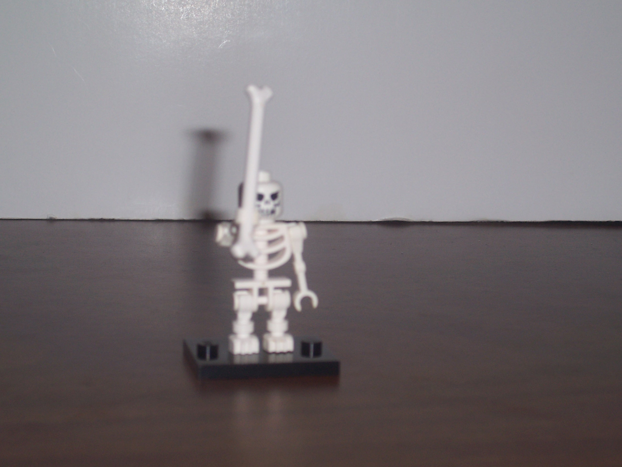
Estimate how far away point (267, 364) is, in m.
0.335
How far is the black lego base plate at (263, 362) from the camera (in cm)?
33.7
